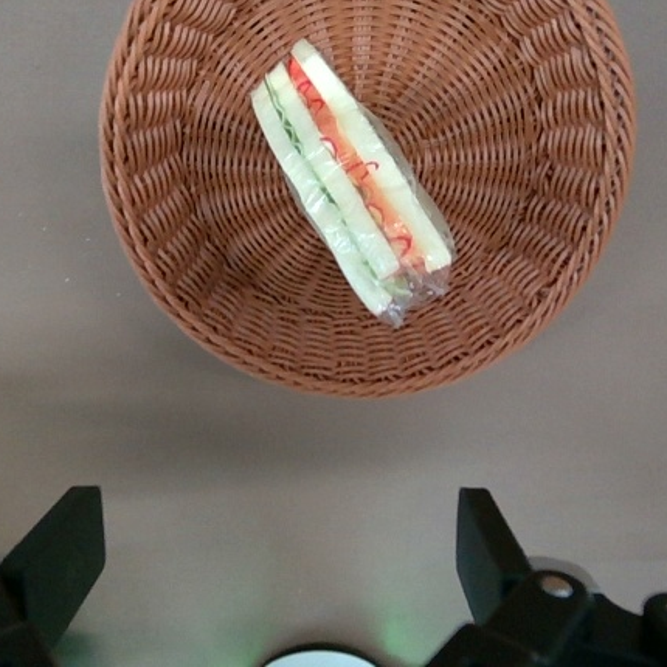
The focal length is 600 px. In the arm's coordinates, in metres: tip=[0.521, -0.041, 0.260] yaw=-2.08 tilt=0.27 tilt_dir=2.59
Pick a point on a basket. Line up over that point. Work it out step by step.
Basket: pixel (472, 31)
Spot straight below the gripper: (312, 226)
Offset right in the image ~ 0.092 m
Offset up in the image ~ 0.113 m
Image right, in the arm's axes = (cos(yaw), sin(yaw)) = (cos(-2.08), sin(-2.08)) = (-0.487, -0.873)
Image up, in the arm's axes = (-sin(yaw), cos(yaw)) = (0.873, -0.487)
Move = offset right * image right + offset up * image up = 0.092 * (-0.487, -0.873) + 0.113 * (0.873, -0.487) = (0.054, -0.135) m
Target = tip + move = (0.521, -0.041) + (0.054, -0.135) = (0.575, -0.176) m
Distance to move = sqrt(0.054**2 + (-0.135)**2) = 0.145 m
Lined up before moving (within 0.02 m)? 0.145 >= 0.02, so no
